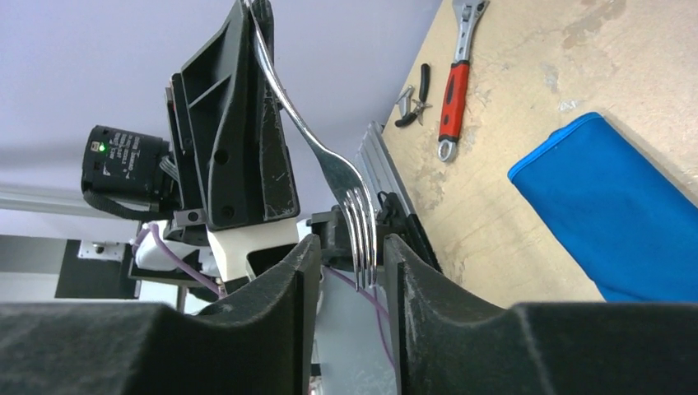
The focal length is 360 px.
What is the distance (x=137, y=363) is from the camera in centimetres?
3.0

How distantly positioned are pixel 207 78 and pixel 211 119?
2.5 centimetres

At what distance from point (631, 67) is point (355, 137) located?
533 millimetres

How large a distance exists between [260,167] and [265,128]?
0.93 inches

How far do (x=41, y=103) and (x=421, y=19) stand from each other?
0.655m

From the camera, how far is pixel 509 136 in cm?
39.5

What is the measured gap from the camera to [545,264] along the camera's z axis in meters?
0.335

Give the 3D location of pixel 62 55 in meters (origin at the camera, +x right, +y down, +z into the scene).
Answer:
(-0.448, -0.226, 0.540)

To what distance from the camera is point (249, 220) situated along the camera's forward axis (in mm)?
219

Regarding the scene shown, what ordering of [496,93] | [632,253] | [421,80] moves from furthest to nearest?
[421,80]
[496,93]
[632,253]

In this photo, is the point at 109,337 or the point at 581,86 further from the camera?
the point at 581,86

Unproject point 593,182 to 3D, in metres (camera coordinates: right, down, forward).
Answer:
(0.186, -0.017, 0.277)

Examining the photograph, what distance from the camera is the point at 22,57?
532 mm

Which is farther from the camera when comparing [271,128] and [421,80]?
[421,80]

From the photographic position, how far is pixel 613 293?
0.862ft

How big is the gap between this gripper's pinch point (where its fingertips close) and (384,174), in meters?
0.526

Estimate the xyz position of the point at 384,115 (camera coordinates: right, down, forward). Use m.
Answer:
(0.060, -0.182, 0.742)

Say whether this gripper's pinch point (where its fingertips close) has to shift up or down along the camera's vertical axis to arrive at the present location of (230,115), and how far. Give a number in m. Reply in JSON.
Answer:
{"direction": "up", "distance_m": 0.062}

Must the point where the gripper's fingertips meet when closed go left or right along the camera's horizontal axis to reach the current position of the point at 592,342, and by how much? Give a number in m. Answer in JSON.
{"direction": "right", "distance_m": 0.023}

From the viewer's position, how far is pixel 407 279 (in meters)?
0.094

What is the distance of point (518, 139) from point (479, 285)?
6.66 inches

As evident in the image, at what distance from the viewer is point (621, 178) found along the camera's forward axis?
258 millimetres

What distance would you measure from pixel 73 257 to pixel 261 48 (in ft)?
4.157

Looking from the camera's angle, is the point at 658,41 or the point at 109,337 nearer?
the point at 109,337

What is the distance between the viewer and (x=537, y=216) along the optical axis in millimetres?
350

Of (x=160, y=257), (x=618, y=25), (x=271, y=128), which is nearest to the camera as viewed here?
(x=271, y=128)

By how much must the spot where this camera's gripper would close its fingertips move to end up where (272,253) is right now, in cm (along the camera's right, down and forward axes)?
(-5.4, 1.8, 8.9)
